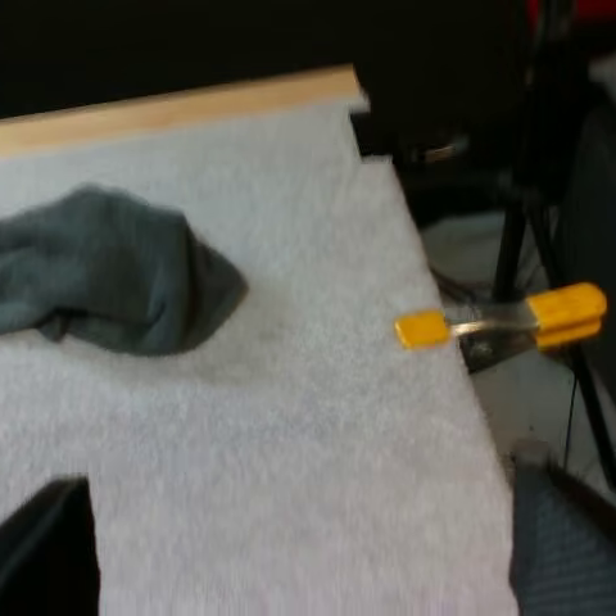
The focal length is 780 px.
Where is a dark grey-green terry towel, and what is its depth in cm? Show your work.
Pixel: (98, 266)
Edge pixels: (56, 339), (61, 197)
Size in the image = √((61 - 56)² + (339 - 197)²) = 142 px
Actual size ≈ 10.0 cm
Depth = focal length · actual size / size in the image = 780 · 10.0 / 142 = 54.9 cm
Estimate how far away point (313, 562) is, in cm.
42.9
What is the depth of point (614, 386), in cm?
98.3
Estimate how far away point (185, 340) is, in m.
0.520
